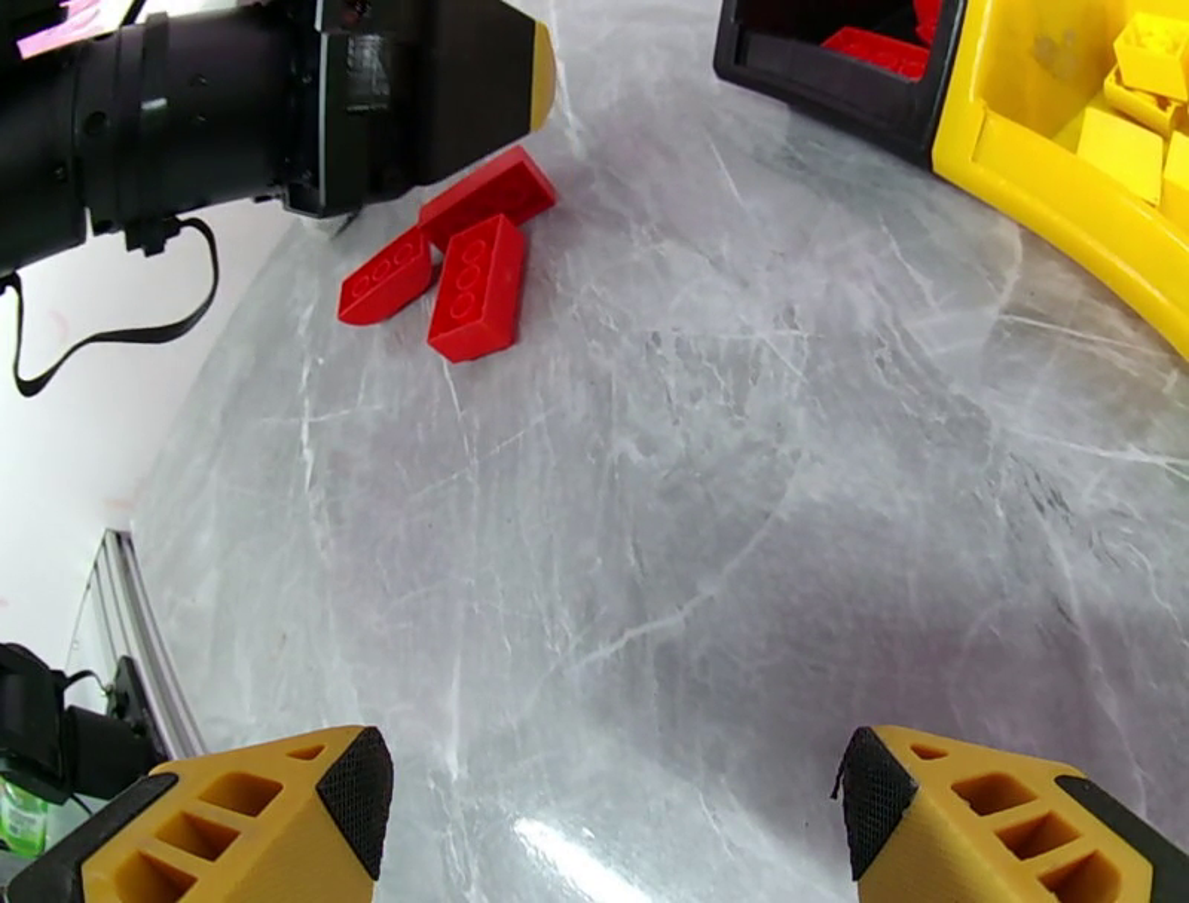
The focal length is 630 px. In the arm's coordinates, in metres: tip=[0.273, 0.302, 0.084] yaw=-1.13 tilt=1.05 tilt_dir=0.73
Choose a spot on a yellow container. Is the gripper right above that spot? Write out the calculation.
Yellow container: pixel (1033, 64)
Going straight down, the gripper lands at: (751, 761)
Error right in the image ≈ 0.148 m
Error up in the image ≈ 0.179 m
Image right, in the arm's axes = (cos(yaw), sin(yaw)) = (cos(-1.13), sin(-1.13)) = (0.427, -0.904)
Image up, in the arm's axes = (-sin(yaw), cos(yaw)) = (0.904, 0.427)
Move = error right × image right + error up × image up = 0.148 × (0.427, -0.904) + 0.179 × (0.904, 0.427) = (0.225, -0.057) m
Target = tip + move = (0.273, 0.302) + (0.225, -0.057) = (0.498, 0.245) m
Length of the move = √(0.225² + (-0.057)²) = 0.232 m
Lined up (within 0.02 m)? 0.232 ≥ 0.02, so no
